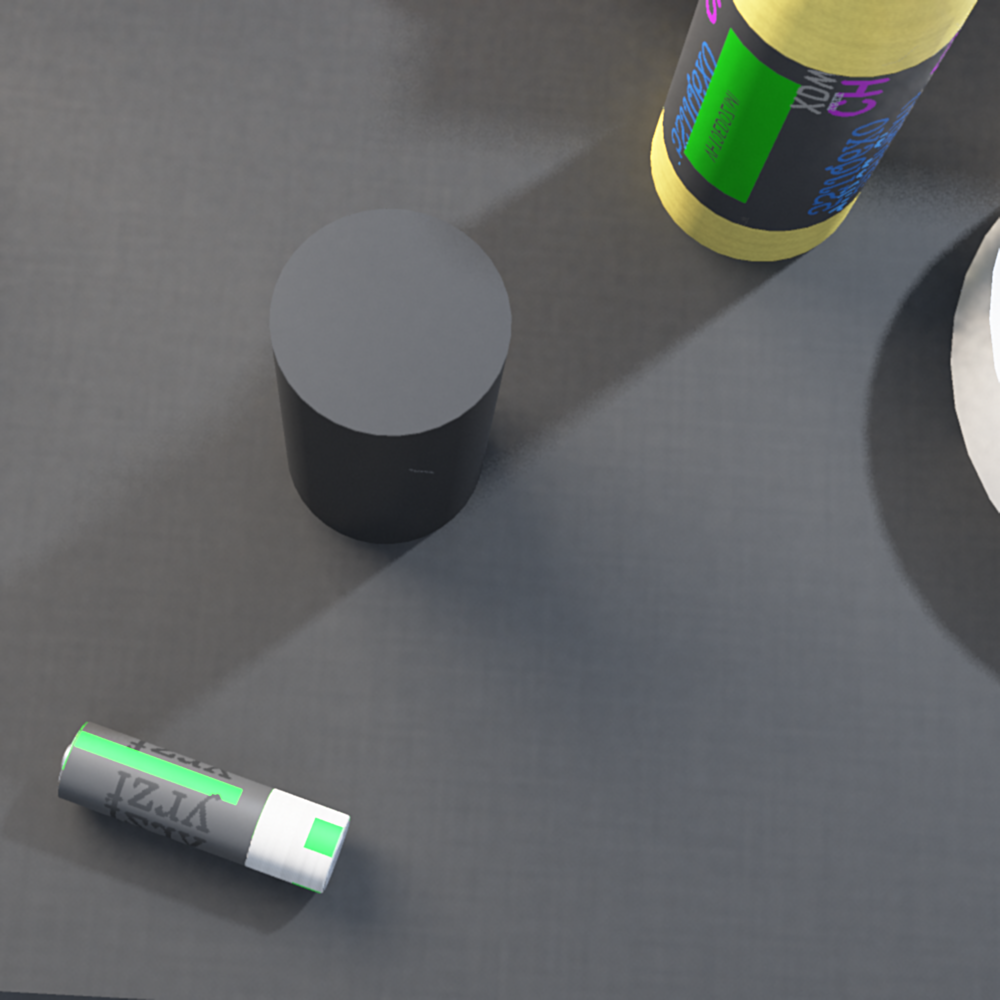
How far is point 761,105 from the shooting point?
0.316 m

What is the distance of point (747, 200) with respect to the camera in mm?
348

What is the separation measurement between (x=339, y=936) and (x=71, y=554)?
86mm

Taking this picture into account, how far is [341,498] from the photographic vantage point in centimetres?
32.7

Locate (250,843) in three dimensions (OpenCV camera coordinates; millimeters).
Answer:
(-43, 60, 322)

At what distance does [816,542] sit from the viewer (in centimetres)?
35.8

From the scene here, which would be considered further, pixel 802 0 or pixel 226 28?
pixel 226 28

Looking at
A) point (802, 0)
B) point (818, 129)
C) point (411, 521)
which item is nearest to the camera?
point (802, 0)

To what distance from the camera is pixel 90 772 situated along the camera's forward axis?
0.323 m

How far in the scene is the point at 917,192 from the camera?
0.379 metres

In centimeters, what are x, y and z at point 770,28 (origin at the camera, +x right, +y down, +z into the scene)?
(4.3, -7.5, 29.6)

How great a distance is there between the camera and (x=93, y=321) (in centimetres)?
35.9

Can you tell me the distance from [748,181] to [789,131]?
22 millimetres

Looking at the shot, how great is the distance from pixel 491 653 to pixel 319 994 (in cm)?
6.9

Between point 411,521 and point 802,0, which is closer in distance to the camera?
point 802,0

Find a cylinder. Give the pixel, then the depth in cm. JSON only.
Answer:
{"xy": [388, 371], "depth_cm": 28.8}

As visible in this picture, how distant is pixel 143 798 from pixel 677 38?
0.618ft

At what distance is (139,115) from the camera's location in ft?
1.219
